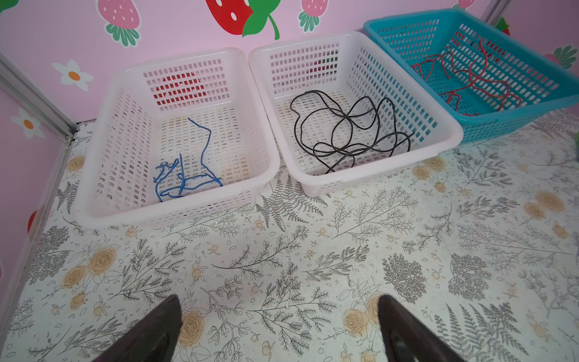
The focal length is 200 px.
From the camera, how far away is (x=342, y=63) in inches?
18.68

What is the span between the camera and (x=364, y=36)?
430 mm

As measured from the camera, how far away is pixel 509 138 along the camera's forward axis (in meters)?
0.414

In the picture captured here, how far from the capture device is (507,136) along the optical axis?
41.8 centimetres

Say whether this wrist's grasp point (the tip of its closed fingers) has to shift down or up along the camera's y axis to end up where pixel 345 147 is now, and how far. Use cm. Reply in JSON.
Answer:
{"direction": "up", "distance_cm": 12.4}

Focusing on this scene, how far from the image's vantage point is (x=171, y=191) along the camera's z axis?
379mm

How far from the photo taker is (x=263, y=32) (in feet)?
1.495

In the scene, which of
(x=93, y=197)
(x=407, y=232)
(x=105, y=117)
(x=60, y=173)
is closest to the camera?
(x=93, y=197)

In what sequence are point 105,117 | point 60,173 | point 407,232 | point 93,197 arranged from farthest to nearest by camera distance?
point 60,173 > point 105,117 > point 407,232 > point 93,197

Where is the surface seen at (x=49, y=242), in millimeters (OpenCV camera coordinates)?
(-398, 87, 345)

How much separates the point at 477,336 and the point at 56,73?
80.0cm

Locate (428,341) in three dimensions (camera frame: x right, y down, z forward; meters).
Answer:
(0.048, 0.047, 0.066)

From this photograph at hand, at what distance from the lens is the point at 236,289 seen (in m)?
0.295

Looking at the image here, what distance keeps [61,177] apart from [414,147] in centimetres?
70.5

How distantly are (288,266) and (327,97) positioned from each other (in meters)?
0.381

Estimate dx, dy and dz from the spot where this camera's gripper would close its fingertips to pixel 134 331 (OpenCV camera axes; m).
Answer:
(-0.053, -0.003, -0.024)

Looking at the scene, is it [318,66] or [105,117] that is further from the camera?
[318,66]

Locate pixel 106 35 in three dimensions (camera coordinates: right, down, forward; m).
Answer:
(-0.328, -0.267, 0.379)

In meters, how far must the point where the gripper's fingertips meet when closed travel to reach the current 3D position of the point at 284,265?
0.221

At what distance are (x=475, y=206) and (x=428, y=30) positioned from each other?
1.422 feet

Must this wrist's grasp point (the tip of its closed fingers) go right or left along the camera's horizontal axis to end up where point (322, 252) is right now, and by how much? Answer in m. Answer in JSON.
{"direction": "right", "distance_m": 0.062}

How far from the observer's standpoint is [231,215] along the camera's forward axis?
0.356 m

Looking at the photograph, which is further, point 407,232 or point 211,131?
point 211,131

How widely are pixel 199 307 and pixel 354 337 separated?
0.211 metres

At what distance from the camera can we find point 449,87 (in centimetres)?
50.5

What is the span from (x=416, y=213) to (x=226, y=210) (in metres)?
0.324

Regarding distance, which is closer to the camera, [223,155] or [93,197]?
[93,197]
